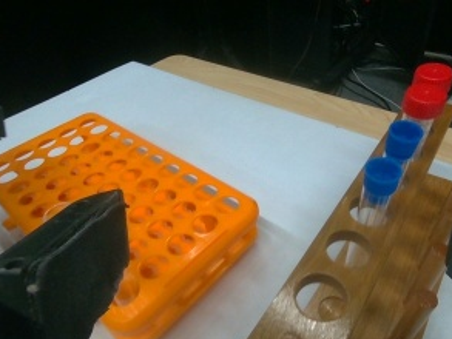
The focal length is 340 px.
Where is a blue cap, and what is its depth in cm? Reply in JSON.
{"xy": [406, 131], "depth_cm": 16.6}
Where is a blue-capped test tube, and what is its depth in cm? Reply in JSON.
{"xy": [383, 171], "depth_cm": 15.1}
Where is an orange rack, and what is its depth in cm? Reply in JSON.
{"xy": [192, 218], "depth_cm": 23.7}
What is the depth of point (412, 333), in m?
0.168
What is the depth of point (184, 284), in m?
0.205
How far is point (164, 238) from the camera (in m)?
0.225
